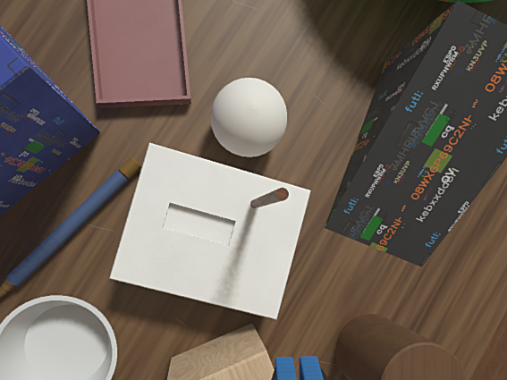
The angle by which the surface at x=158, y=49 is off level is 0°.
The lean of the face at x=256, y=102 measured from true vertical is 83°.
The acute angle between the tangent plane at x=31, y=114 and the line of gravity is 0°.
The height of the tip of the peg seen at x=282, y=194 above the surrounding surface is 2.7 inches.
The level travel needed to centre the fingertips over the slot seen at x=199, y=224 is 1.8 inches.
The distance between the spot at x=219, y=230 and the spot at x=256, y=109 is 2.6 inches.
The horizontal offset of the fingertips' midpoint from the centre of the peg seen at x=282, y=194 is 1.9 inches.
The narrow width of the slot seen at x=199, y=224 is 0.5 inches.
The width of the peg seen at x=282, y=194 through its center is 0.2 inches.
